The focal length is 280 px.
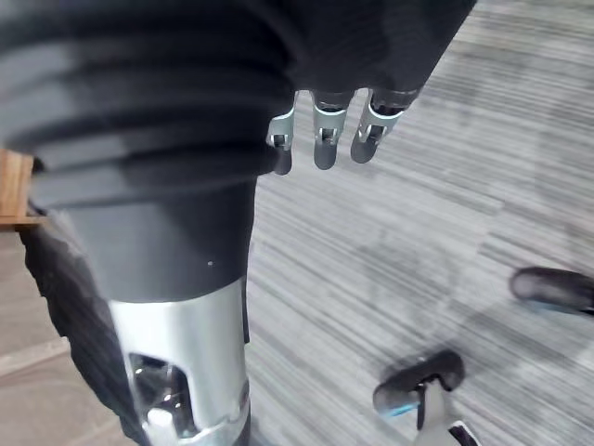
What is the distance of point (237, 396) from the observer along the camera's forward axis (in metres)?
0.07

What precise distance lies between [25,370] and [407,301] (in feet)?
3.28

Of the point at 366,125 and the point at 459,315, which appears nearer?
the point at 366,125

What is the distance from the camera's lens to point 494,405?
1.690ft

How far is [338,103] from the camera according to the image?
128 mm

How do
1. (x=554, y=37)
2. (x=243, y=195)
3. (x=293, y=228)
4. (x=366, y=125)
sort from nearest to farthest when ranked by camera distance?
(x=243, y=195) < (x=366, y=125) < (x=554, y=37) < (x=293, y=228)

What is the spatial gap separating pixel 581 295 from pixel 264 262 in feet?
2.12

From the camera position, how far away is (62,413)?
0.69 meters

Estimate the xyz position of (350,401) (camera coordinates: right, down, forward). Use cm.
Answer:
(14.4, 40.0, 67.0)

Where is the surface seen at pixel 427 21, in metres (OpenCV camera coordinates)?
(0.032, -0.049, 0.066)

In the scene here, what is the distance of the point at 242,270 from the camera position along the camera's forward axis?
66 mm

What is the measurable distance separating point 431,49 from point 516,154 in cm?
55.5

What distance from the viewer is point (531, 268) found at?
485 millimetres

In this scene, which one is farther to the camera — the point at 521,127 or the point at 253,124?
the point at 521,127

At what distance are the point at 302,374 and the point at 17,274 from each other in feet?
3.70

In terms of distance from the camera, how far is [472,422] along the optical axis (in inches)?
21.04

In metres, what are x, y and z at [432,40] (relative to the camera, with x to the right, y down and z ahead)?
(0.037, -0.050, 0.073)

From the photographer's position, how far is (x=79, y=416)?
2.276ft

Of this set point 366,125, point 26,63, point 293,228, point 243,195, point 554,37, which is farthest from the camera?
point 293,228

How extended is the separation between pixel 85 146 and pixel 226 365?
5.1 centimetres

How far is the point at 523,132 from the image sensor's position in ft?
1.59

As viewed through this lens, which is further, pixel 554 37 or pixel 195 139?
pixel 554 37

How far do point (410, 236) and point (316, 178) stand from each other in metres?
0.26
